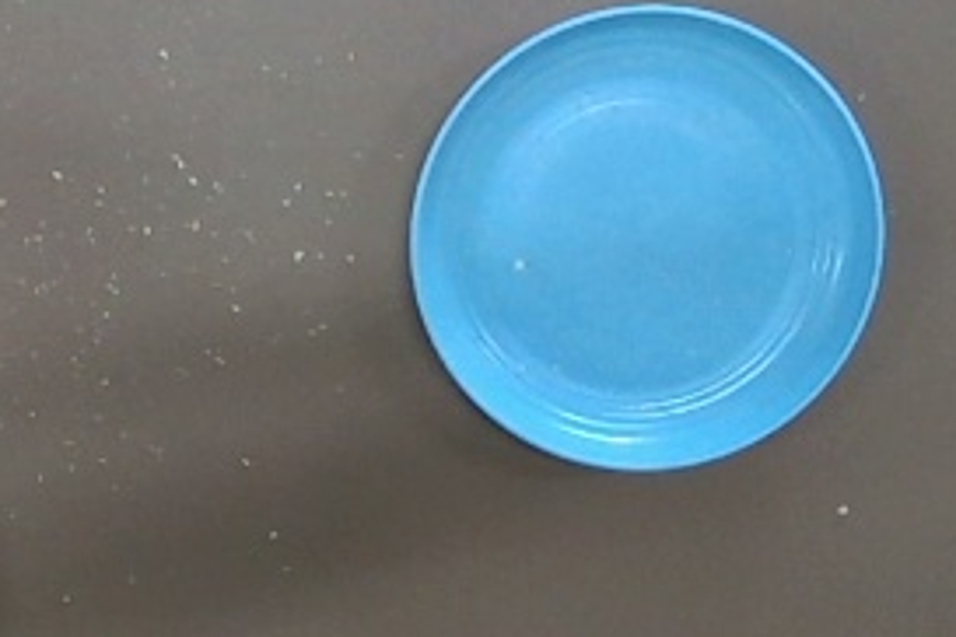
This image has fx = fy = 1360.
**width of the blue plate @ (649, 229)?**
Around 19.8 cm.

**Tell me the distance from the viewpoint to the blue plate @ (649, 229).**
Around 58.6 cm.

